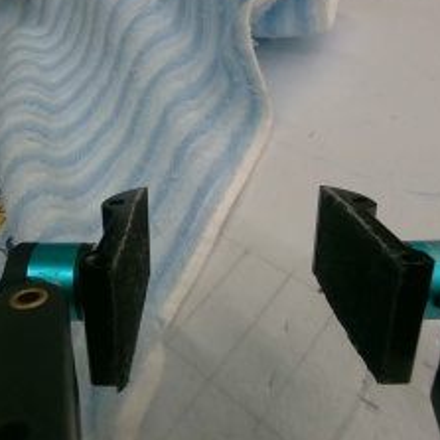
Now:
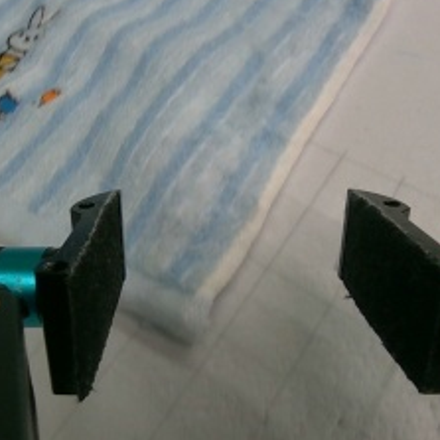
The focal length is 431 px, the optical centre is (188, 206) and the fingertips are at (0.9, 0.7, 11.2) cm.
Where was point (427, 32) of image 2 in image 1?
[381, 155]
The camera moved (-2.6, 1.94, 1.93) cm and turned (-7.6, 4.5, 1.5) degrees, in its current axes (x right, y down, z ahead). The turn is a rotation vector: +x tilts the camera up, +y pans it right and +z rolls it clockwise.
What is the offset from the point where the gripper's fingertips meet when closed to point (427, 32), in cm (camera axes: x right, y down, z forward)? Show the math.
In image 1: (381, 155)
Lens distortion: small
Corrected for the turn = (381, 155) rotated by (7.6, -4.5, -1.5) degrees = (344, 94)
Shift in x = 344 - 427 = -83 px
Pixels from centre = 344 - 188 = 156 px
Depth = (focal length × move right - pixels from centre × move ahead) / shift = (431 × (-2.6) - 156 × 1.93) / (-83) = (-1120.6 - 301.08) / (-83) = -1421.68 / (-83) = 17.1 cm
Right of the camera ≈ 9.6 cm
Down from the camera ≈ -7.0 cm
From the fingertips = (right, down, depth) - fingertips = (9.6, -7.0, 17.1) - (0.9, 0.7, 11.2) = (8.7, -7.7, 5.9) cm
Is that point where the fingertips would close? no
